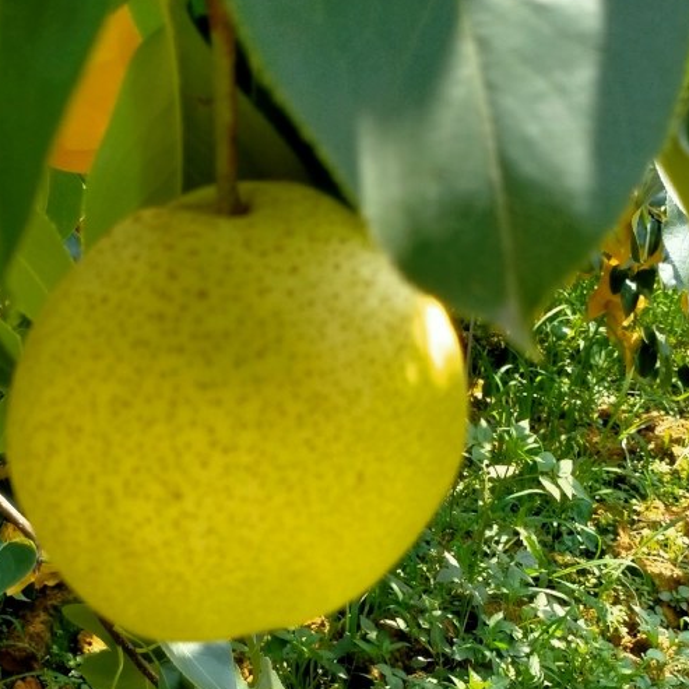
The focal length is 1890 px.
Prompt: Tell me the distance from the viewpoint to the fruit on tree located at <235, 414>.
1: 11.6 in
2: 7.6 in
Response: 1

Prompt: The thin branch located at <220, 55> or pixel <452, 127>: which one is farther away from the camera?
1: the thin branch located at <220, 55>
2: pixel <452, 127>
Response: 1

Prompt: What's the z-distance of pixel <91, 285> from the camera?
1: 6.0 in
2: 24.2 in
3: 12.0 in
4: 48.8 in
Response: 3

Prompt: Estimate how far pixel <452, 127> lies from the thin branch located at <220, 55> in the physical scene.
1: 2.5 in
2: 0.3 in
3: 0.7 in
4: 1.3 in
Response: 1

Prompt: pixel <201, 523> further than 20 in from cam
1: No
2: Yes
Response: 1

